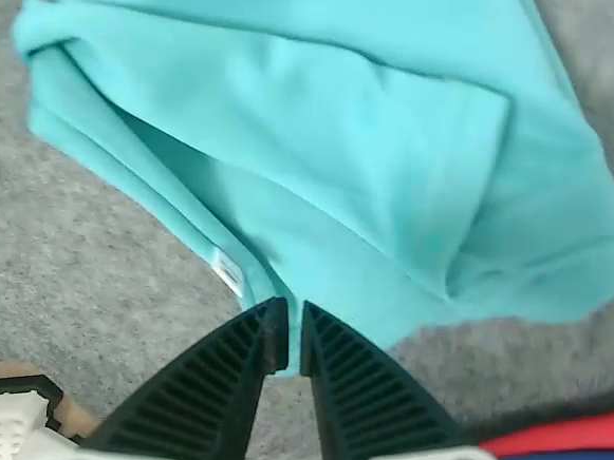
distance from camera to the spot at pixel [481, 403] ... 23.1 centimetres
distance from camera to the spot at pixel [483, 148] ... 14.9 centimetres
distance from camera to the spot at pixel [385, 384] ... 9.7 centimetres
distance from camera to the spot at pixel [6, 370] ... 24.8 centimetres
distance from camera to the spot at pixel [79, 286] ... 21.8 centimetres
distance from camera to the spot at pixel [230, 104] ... 16.6 centimetres
